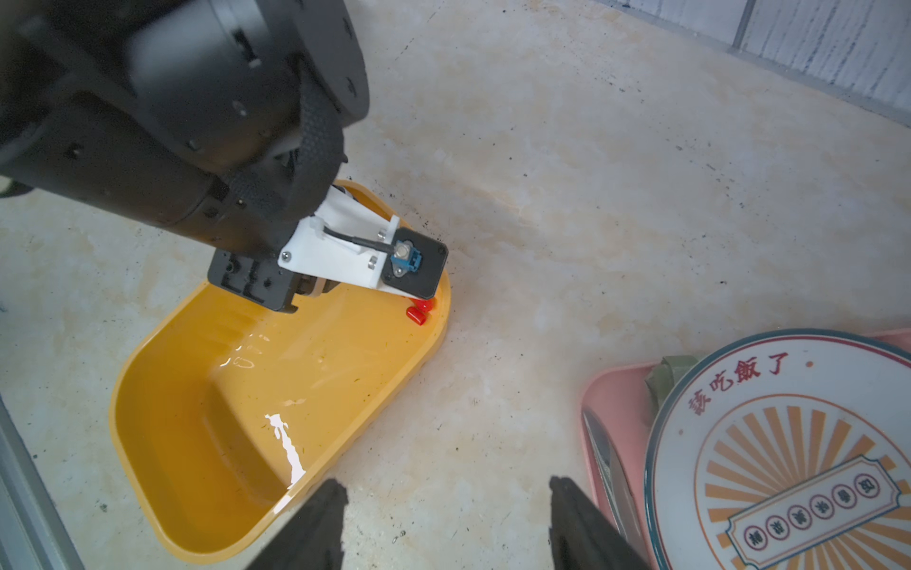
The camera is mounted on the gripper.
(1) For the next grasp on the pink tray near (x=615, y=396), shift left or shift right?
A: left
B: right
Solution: B: right
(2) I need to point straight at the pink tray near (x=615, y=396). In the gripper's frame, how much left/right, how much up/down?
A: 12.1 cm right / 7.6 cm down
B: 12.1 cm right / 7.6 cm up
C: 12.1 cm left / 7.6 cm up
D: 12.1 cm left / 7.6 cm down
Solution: A: 12.1 cm right / 7.6 cm down
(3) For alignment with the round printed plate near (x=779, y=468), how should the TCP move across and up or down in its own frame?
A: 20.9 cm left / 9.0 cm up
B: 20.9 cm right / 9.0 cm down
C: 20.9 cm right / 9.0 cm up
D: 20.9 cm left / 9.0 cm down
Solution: B: 20.9 cm right / 9.0 cm down
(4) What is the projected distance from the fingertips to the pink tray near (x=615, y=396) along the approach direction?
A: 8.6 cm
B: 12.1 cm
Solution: B: 12.1 cm
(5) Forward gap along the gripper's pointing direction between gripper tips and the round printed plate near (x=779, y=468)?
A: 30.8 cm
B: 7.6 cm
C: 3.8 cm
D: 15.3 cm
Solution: B: 7.6 cm
